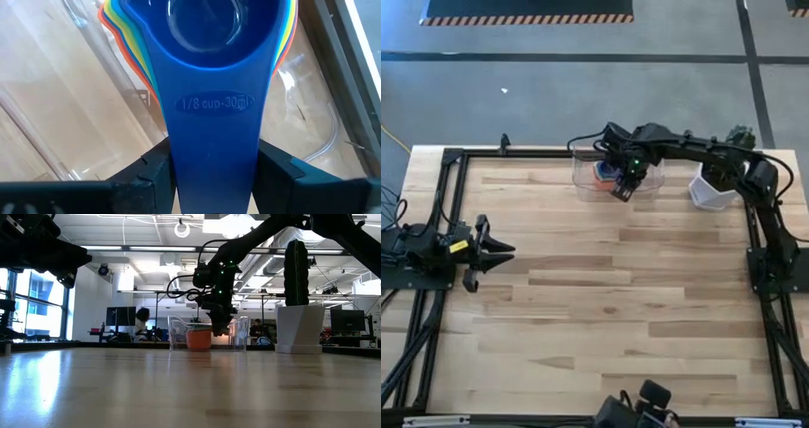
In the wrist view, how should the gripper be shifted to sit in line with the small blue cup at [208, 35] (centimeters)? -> The sideways and vertical offset from the gripper's axis to the small blue cup at [208, 35] is 0.5cm left and 5.6cm up.
